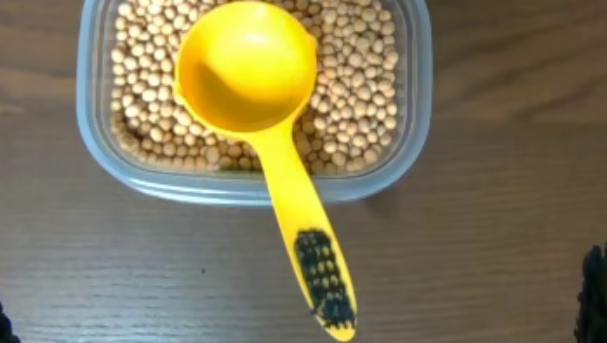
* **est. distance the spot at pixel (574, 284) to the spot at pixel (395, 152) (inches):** 6
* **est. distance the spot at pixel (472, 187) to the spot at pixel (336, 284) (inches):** 5
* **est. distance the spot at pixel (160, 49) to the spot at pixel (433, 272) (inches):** 8
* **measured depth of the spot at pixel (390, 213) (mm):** 336
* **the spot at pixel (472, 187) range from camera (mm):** 341
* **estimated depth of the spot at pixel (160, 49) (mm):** 269
